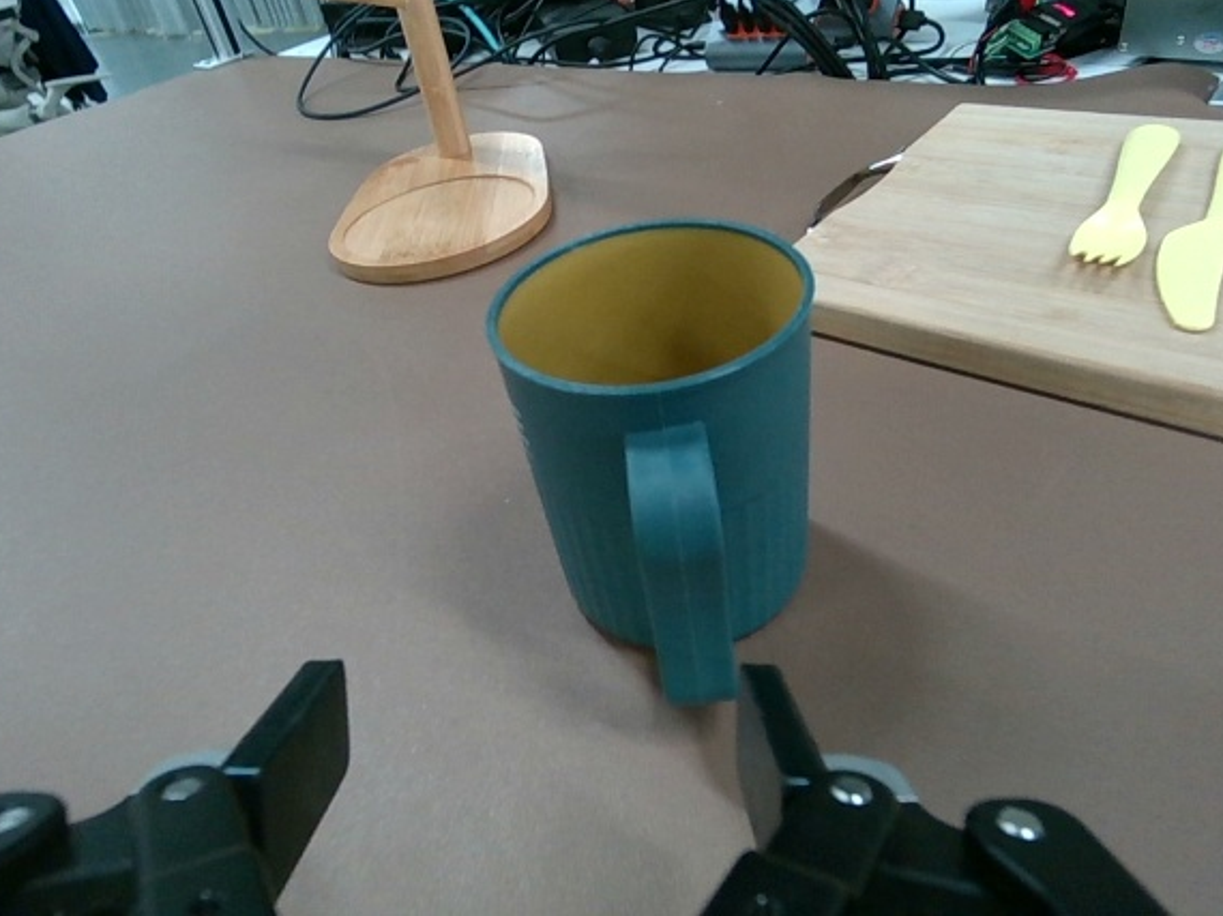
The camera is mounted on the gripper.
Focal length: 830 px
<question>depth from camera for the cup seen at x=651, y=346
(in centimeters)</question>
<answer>I'd estimate 26.1 cm.</answer>
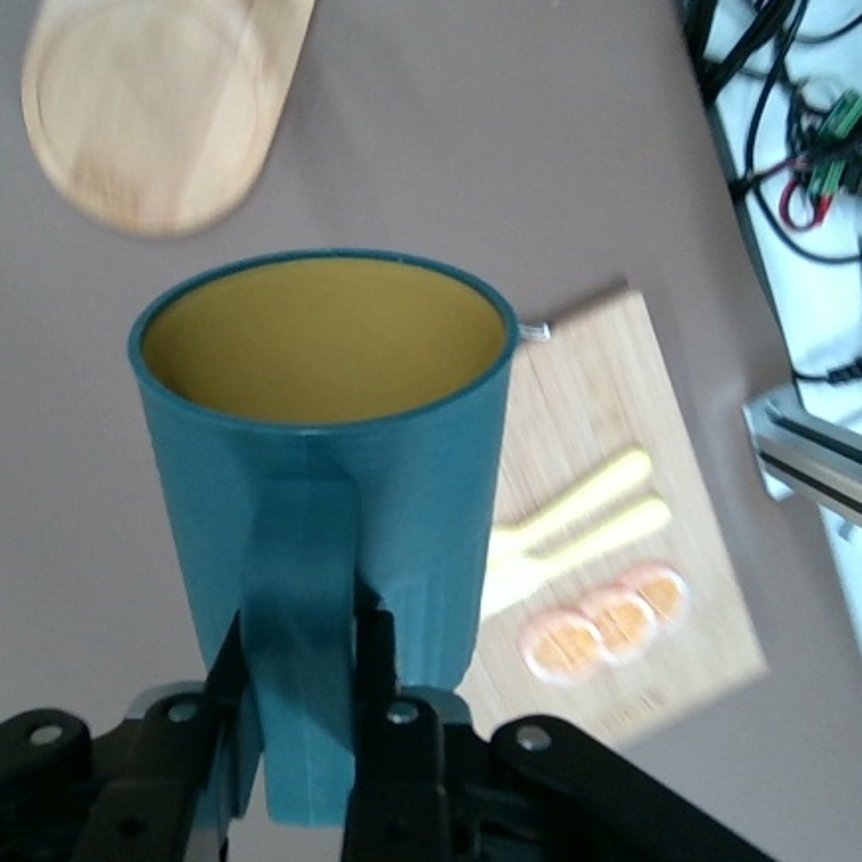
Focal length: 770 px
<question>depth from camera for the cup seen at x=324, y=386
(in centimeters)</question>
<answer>I'd estimate 20.4 cm.</answer>
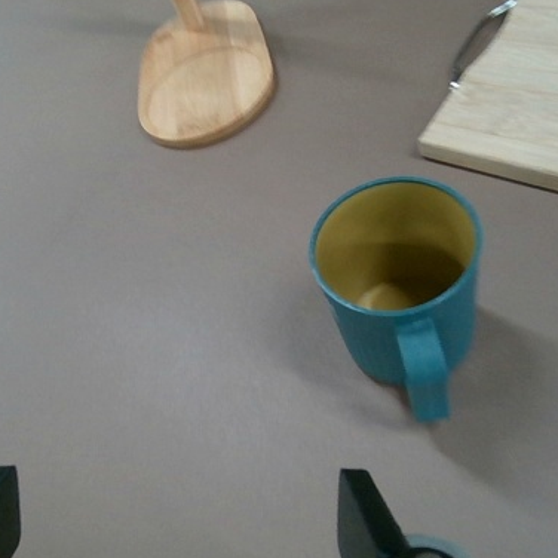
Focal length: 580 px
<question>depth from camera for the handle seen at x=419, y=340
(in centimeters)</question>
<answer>I'd estimate 26.3 cm.</answer>
